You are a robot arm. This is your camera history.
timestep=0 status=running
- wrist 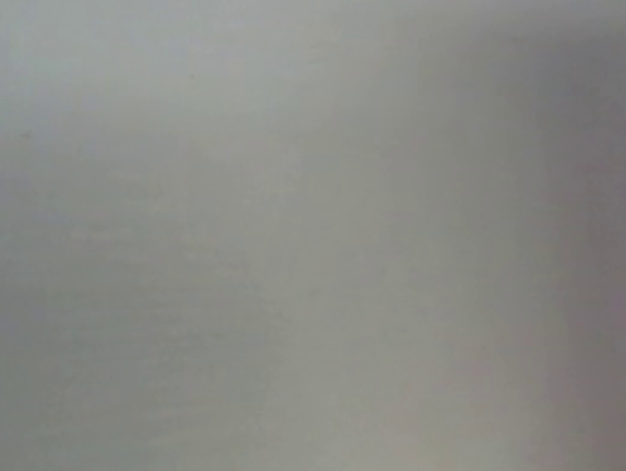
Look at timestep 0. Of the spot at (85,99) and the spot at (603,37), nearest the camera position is the spot at (85,99).
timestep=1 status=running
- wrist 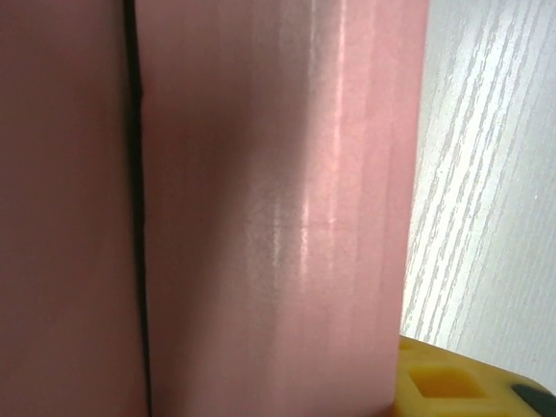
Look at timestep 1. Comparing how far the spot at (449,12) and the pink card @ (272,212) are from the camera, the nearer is the pink card @ (272,212).
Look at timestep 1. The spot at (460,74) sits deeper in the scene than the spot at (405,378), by 8.0cm.
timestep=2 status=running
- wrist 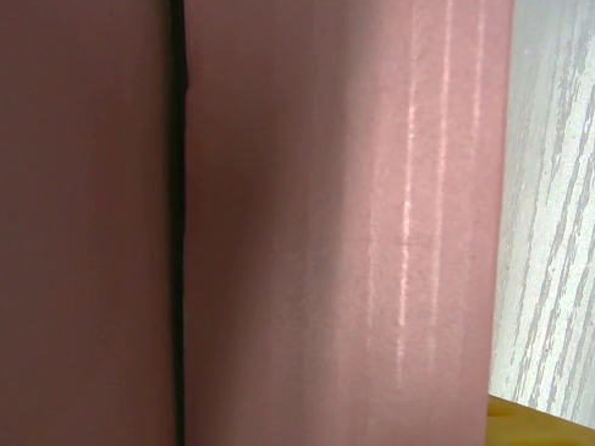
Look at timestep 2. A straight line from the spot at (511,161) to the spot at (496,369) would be 7.0cm long.
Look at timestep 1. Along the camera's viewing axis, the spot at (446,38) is 14.5cm out.
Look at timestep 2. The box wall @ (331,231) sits 5.5cm from the camera.
